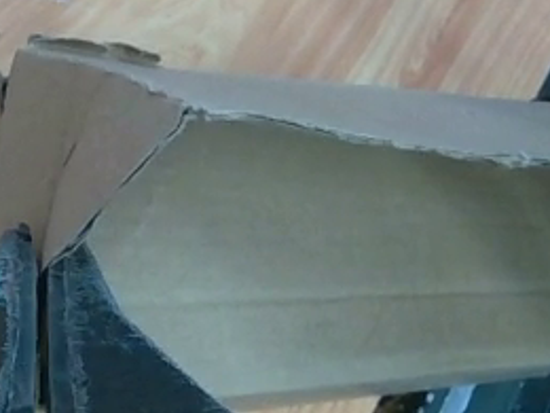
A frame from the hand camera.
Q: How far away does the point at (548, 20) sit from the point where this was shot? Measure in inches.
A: roughly 25.0 in
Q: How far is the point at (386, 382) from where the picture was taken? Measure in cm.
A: roughly 19.5 cm
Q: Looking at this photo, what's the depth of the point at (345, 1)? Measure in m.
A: roughly 0.515 m
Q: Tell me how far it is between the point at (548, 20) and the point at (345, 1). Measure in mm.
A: roughly 180 mm
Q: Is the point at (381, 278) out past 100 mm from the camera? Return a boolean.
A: true
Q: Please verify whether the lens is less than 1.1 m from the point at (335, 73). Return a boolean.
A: true
